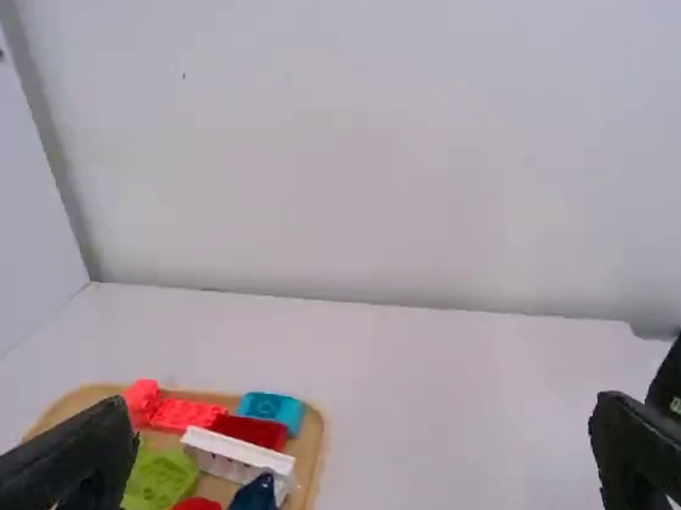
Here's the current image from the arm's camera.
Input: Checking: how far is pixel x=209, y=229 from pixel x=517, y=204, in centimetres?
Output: 38.9 centimetres.
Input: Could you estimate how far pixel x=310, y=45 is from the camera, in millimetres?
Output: 497 millimetres.
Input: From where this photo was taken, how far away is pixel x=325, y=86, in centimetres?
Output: 51.4 centimetres.
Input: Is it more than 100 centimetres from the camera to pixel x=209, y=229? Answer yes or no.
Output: No.
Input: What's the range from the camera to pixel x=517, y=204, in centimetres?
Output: 53.5 centimetres.
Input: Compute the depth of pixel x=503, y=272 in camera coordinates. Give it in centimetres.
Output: 57.7 centimetres.
